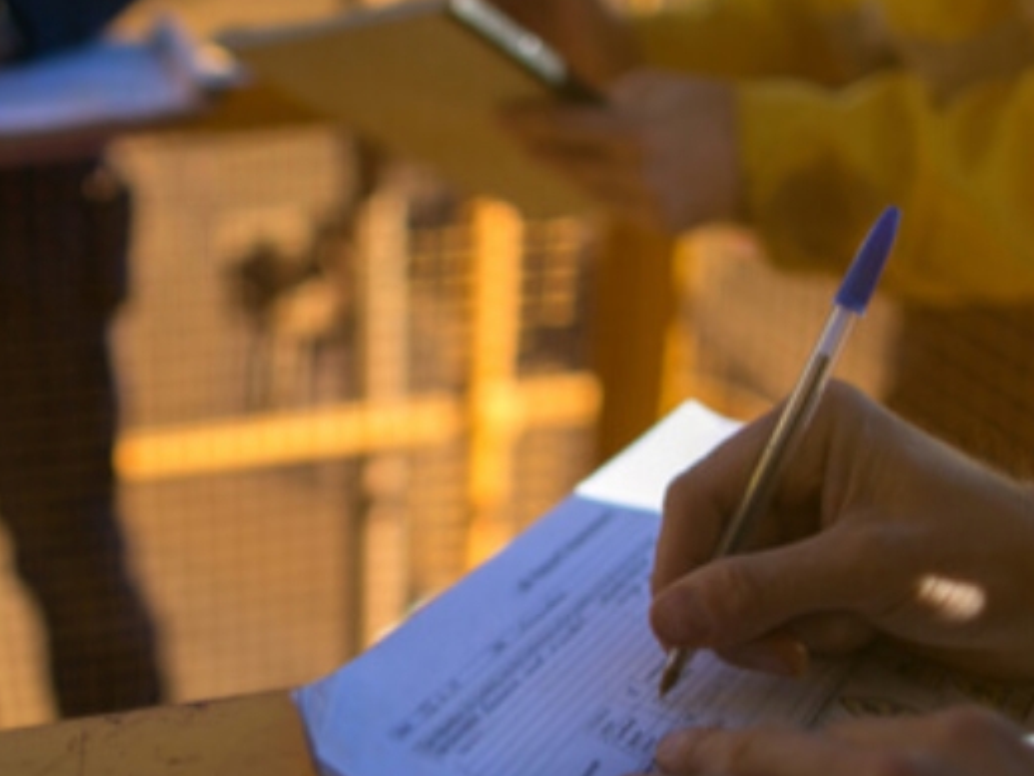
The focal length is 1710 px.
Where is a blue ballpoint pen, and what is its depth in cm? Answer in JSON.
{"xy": [801, 405], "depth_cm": 52.7}
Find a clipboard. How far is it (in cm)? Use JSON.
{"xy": [430, 88], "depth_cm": 99.6}
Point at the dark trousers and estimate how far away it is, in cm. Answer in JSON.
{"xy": [2, 374], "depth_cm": 124.6}
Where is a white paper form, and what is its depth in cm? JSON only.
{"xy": [591, 713], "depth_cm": 51.8}
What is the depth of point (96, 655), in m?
1.349
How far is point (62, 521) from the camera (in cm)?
131.8
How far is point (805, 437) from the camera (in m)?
0.549
